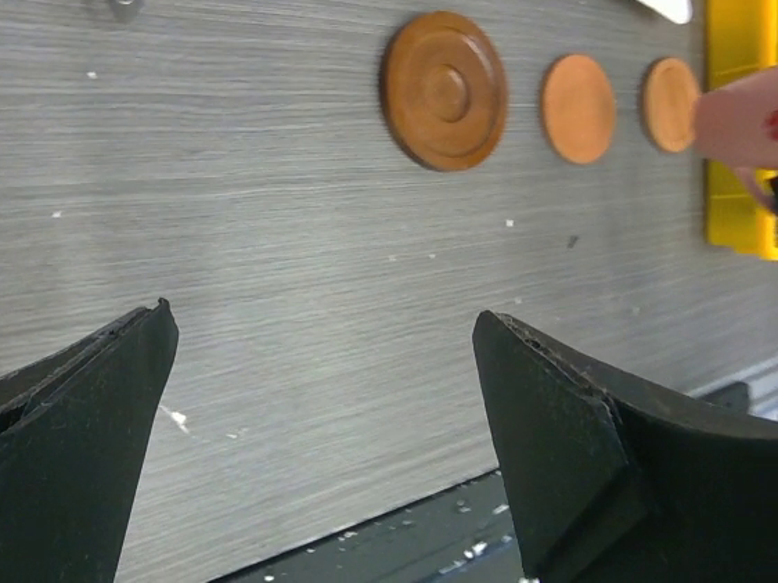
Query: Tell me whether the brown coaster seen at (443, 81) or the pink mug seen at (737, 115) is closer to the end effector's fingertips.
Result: The brown coaster
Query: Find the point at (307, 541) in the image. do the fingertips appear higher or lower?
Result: Higher
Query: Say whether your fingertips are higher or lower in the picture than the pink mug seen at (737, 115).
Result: Lower
